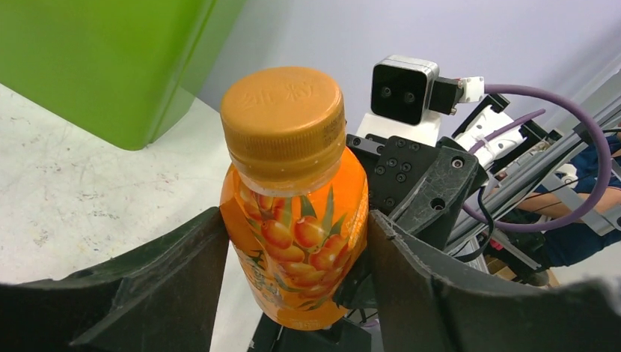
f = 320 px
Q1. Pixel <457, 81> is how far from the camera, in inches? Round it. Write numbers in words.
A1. nine inches

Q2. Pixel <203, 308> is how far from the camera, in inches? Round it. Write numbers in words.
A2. four inches

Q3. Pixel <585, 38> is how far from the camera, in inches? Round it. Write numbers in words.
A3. twenty-three inches

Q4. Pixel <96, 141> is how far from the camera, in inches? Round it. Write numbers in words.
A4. eighteen inches

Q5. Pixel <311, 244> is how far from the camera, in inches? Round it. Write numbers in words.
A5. four inches

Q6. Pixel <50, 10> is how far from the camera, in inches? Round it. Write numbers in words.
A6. fifteen inches

